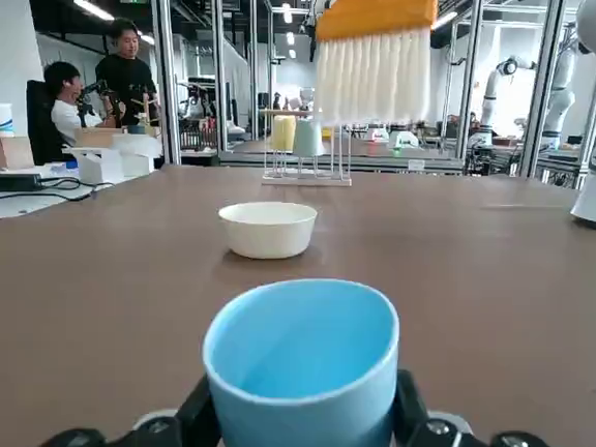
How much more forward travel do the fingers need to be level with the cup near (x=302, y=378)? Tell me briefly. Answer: About 0.022 meters along the axis.
